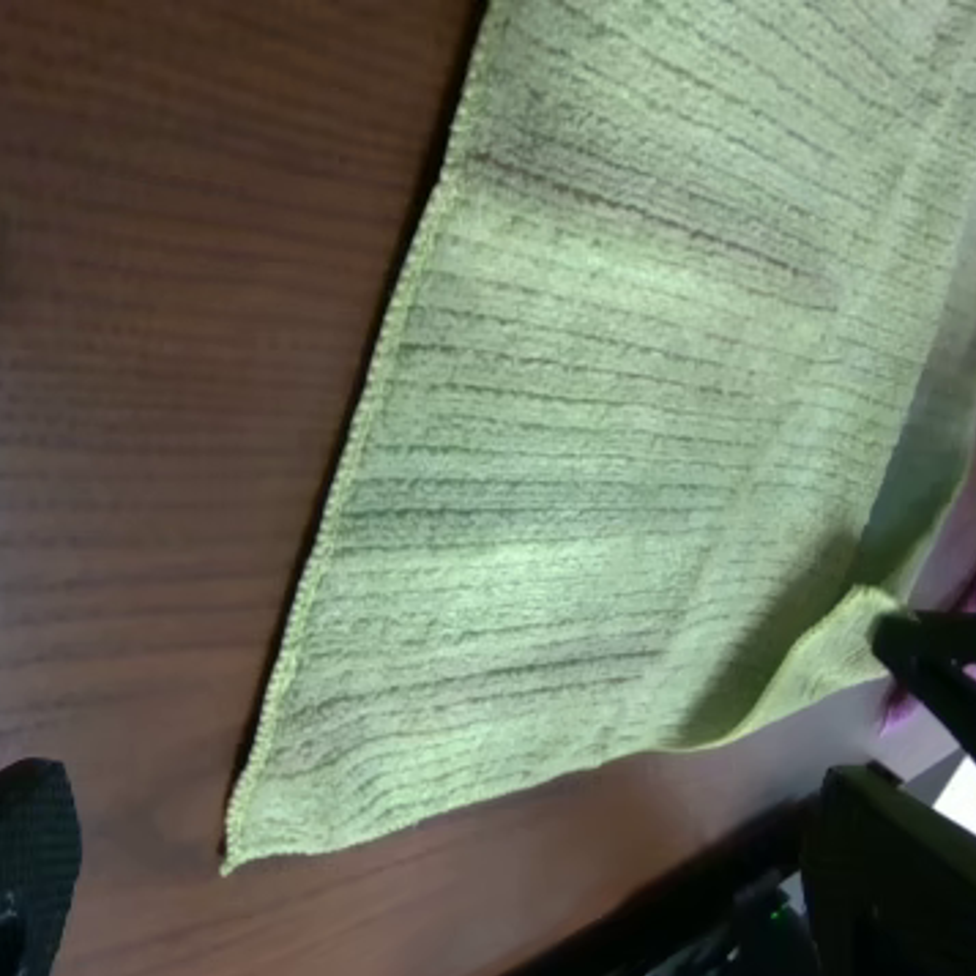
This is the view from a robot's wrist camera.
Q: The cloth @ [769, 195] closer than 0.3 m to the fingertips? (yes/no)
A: yes
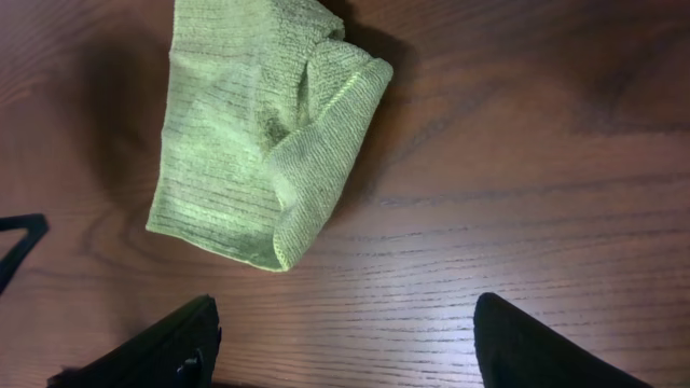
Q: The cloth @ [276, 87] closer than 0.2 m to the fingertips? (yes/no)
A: yes
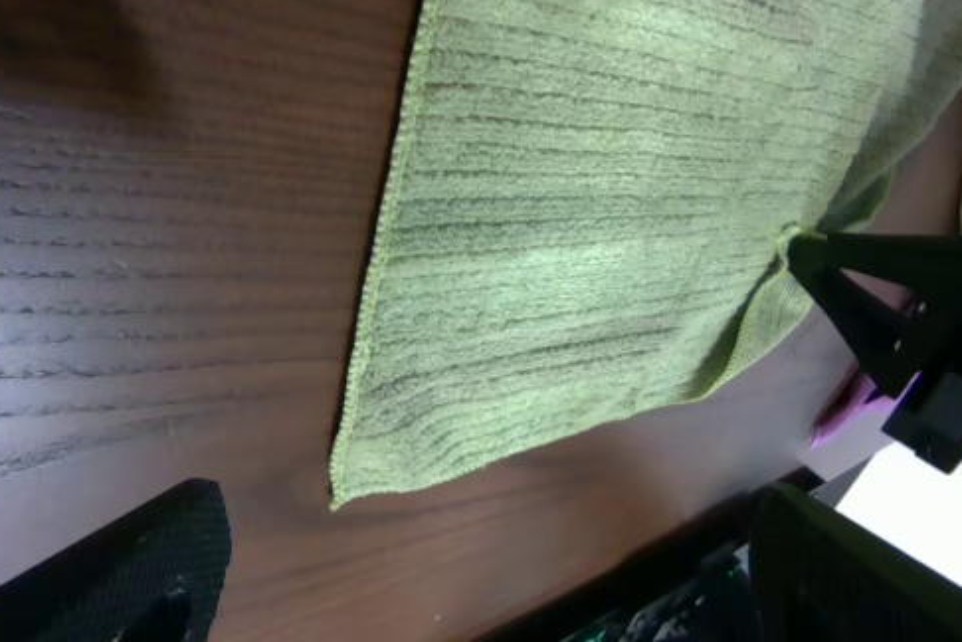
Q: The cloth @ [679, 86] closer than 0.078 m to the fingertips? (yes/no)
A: no
